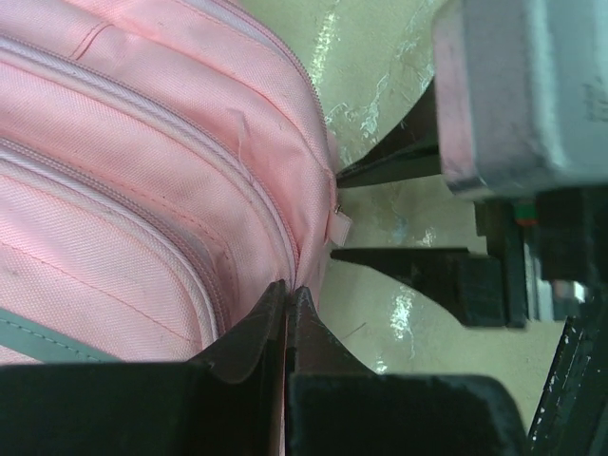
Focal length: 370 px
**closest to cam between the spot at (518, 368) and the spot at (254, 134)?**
The spot at (254, 134) sits closer.

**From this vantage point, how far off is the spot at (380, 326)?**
It's roughly 29.0 centimetres from the lens.

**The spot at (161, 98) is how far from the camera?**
15.1 centimetres.

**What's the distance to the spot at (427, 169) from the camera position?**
About 18.7 centimetres from the camera.

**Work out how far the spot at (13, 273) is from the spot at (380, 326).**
23.4 centimetres

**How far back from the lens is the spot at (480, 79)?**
6.7 centimetres.

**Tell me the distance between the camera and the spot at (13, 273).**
Somewhere near 13.1 centimetres.

